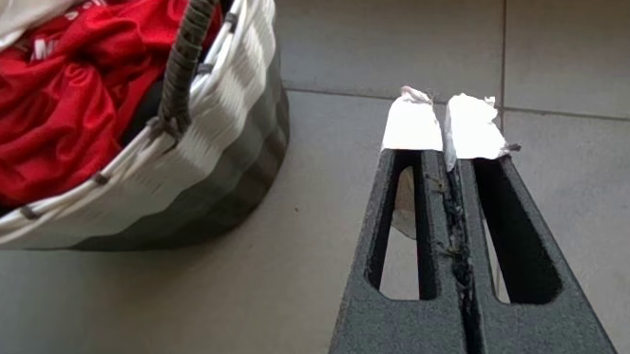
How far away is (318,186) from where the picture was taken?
2.301 feet

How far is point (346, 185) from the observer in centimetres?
69.9

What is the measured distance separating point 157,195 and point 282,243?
10.55 inches

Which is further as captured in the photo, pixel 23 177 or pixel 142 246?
pixel 142 246

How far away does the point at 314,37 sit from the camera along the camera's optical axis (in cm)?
75.6

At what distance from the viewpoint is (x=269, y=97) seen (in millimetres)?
524

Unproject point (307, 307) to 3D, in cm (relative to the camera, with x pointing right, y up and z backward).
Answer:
(-0.6, -13.4, -66.6)

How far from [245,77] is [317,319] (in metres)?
0.32

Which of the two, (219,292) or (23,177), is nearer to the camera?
(23,177)

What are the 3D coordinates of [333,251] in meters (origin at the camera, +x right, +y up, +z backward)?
(0.021, -0.079, -0.679)

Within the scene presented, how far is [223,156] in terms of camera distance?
1.589ft

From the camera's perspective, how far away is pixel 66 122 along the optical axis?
35.9 cm

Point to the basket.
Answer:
(234,77)

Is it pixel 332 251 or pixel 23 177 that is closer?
pixel 23 177

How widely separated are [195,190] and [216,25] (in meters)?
0.13

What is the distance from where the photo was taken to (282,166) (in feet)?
2.33

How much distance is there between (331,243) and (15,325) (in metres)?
0.33

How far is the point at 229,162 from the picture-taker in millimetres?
514
